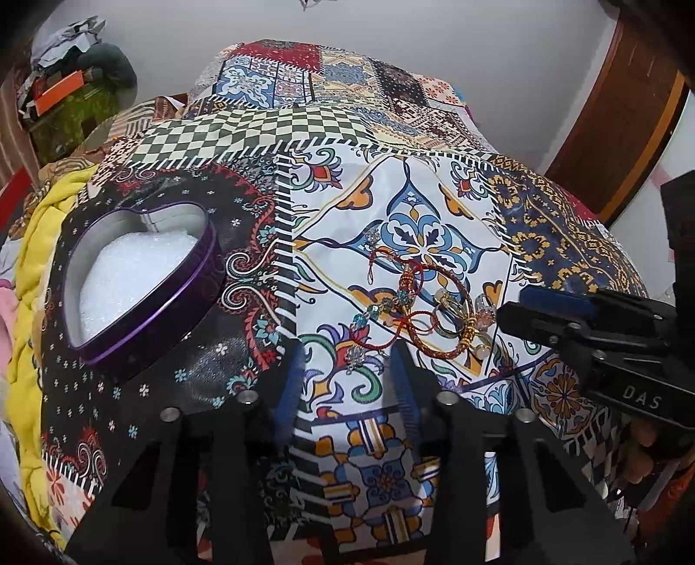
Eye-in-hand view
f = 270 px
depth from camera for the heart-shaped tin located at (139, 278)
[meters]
0.106

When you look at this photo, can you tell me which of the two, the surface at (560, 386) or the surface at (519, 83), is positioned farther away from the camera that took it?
surface at (519, 83)

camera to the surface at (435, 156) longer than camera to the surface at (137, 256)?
Yes.

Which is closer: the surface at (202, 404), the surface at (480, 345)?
surface at (202, 404)

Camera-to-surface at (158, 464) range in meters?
0.042

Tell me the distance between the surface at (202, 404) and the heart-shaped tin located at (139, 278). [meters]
0.071

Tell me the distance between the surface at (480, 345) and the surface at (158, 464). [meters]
0.167

